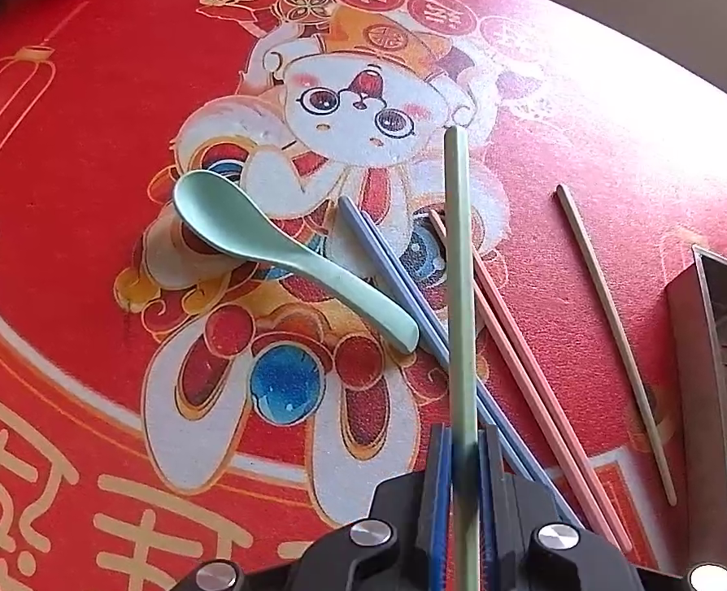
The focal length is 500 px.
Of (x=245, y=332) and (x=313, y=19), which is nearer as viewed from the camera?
(x=245, y=332)

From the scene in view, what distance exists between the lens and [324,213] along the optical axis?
0.277 metres

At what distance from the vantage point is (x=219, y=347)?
0.230 meters

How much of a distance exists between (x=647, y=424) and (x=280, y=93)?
0.314 meters

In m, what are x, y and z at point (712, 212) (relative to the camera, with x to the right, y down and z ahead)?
(0.309, -0.079, 0.367)

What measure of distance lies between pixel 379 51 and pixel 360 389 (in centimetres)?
26.7

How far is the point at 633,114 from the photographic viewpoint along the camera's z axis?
1.335 feet

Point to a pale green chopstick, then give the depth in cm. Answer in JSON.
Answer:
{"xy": [457, 290], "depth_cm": 12.7}

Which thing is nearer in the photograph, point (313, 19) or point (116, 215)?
point (116, 215)

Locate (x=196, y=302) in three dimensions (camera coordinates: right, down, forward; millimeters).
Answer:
(-83, 3, 238)

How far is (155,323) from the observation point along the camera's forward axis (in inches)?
9.01

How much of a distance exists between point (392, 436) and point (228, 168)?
6.87 inches

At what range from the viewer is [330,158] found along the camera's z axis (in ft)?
0.975

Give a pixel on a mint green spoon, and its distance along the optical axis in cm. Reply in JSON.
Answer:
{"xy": [269, 248], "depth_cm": 24.7}

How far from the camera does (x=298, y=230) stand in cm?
26.9

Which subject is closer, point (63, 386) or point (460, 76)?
point (63, 386)

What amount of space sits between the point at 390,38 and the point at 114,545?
1.285 ft

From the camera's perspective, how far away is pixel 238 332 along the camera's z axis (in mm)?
236

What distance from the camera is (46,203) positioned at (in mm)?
245
